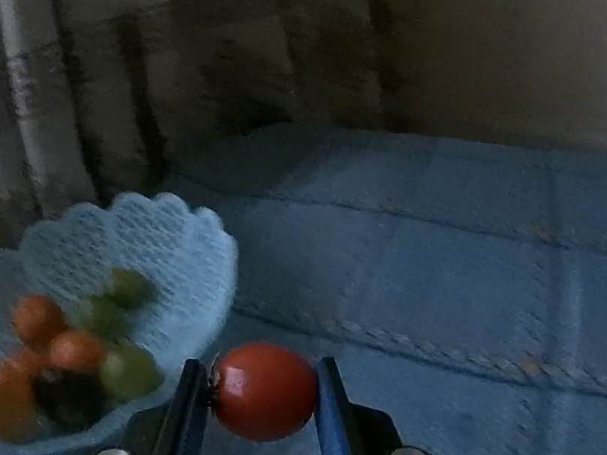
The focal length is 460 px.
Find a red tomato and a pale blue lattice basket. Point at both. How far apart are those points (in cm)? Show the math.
Red tomato: pixel (265, 394), depth ≈ 10.5 cm
Pale blue lattice basket: pixel (182, 249), depth ≈ 31.9 cm
Difference across the image ≈ 6.5 cm
Depth difference = 31.9 - 10.5 = 21.4 cm
Total distance = √(difference across the image² + depth difference²) = √(6.5² + 21.4²) = 22.4 cm
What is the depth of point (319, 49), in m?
0.681
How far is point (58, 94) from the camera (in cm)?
31.5
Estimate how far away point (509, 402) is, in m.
0.212
